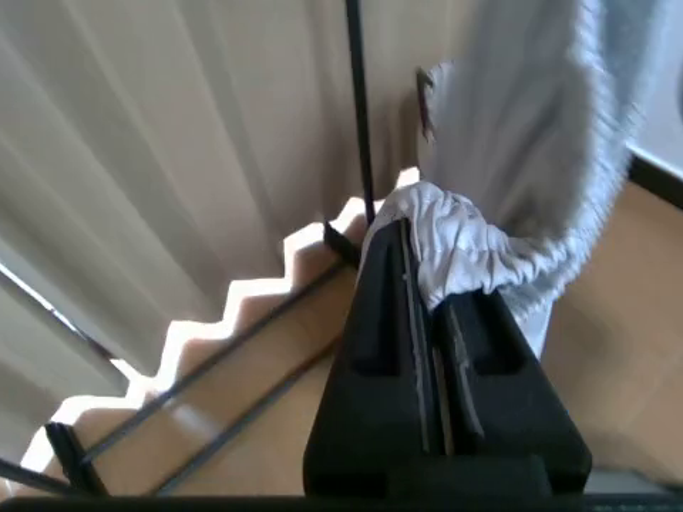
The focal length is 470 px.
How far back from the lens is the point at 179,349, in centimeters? about 113.2 centimeters
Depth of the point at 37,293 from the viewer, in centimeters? about 80.2 centimeters
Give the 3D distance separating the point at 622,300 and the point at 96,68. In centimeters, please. about 114.9 centimeters
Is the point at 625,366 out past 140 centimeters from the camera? nope
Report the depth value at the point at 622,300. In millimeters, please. about 1069 millimeters
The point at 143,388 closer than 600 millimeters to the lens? nope
